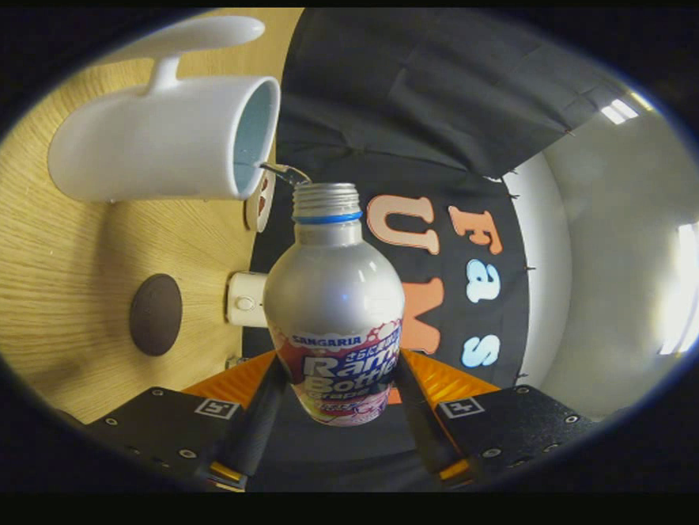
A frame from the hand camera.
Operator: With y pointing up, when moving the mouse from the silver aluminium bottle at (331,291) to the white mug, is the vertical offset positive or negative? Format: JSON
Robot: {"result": "positive"}
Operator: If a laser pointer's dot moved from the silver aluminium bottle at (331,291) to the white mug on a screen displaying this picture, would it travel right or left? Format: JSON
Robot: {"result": "left"}
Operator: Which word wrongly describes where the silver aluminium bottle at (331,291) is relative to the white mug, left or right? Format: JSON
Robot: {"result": "left"}
